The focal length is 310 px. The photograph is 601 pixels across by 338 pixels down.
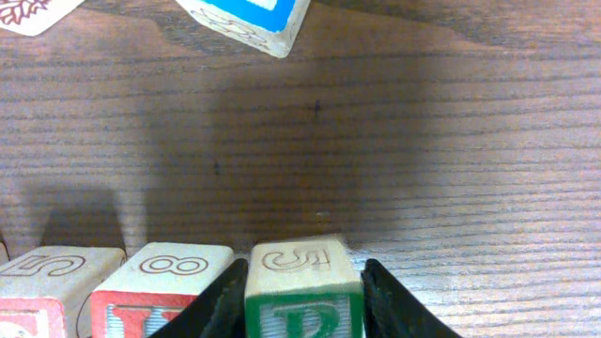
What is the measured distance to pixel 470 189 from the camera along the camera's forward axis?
104 mm

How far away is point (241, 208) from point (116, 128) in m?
0.05

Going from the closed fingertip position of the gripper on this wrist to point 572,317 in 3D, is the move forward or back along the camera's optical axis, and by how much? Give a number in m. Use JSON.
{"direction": "forward", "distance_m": 0.018}

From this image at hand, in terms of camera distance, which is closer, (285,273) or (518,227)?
(285,273)

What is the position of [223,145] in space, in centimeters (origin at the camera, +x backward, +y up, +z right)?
(-9.9, 0.8, -2.6)

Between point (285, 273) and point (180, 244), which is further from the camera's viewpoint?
point (180, 244)

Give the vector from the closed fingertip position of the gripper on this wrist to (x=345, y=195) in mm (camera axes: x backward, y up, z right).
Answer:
(-8, 25, 15)

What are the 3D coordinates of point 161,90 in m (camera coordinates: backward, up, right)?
(-0.096, 0.025, -0.045)

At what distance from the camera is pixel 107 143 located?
0.323 ft

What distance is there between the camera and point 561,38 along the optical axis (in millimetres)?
96

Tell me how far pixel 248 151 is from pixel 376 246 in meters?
0.06

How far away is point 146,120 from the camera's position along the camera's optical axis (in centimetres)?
9.7

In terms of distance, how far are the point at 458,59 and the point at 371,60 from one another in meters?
0.03

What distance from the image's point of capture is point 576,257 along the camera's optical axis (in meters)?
0.11

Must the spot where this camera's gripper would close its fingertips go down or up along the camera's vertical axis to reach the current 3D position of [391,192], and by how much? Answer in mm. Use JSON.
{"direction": "up", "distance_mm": 26}

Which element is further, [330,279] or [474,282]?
[474,282]

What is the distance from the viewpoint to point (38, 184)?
10.0cm

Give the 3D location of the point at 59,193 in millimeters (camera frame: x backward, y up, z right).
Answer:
(-101, -8, -81)

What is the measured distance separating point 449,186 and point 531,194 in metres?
0.03

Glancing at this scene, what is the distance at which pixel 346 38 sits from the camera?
0.10 m

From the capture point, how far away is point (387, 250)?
0.11m

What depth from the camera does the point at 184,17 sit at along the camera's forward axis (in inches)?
3.65

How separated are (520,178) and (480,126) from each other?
0.02 meters

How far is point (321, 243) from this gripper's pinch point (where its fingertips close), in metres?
0.01

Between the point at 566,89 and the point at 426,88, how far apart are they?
47 mm
